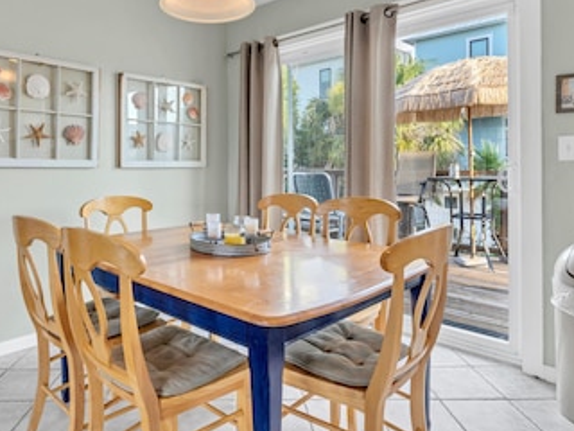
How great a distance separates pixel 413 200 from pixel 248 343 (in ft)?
7.68

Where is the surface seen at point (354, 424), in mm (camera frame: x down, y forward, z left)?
(834, 2011, -257)

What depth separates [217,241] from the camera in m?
1.97

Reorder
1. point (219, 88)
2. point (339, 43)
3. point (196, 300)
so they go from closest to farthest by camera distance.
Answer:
point (196, 300), point (339, 43), point (219, 88)

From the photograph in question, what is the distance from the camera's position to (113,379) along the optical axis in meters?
1.44

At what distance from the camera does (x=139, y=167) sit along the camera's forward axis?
333 cm

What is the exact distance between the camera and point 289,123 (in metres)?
3.72

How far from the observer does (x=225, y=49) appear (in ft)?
12.8

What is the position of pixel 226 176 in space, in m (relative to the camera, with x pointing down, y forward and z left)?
(-0.37, 4.06, 0.56)

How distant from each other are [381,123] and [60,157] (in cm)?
209

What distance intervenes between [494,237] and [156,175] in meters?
2.42

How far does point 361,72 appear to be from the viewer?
9.65 feet

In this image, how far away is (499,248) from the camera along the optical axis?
3.34 metres

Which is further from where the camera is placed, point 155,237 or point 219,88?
point 219,88

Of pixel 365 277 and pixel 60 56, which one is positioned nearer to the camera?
pixel 365 277

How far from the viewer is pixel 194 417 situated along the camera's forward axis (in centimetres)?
218

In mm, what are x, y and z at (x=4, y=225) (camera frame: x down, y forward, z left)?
(55, 2643, 1735)

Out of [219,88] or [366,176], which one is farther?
[219,88]

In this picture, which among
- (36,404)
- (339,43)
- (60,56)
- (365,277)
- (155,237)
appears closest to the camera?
(365,277)

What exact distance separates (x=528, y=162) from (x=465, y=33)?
3.00ft

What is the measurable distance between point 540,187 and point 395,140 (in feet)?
2.79

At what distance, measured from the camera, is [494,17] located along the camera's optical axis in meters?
2.63

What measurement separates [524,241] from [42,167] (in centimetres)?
285
